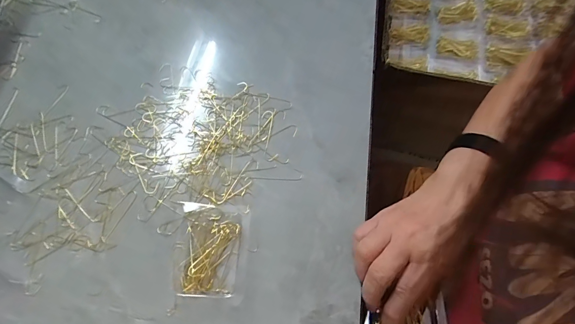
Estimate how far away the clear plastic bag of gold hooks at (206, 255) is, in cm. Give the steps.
Edges: (210, 203), (210, 297)
Physical span ≈ 9.2 cm
Apparent span = 297 − 203 = 94 px
Focal length ≈ 320 px
Distance from the camera = focal length × physical span ÷ apparent span = 320 × 9.2 ÷ 94 = 31.3 cm
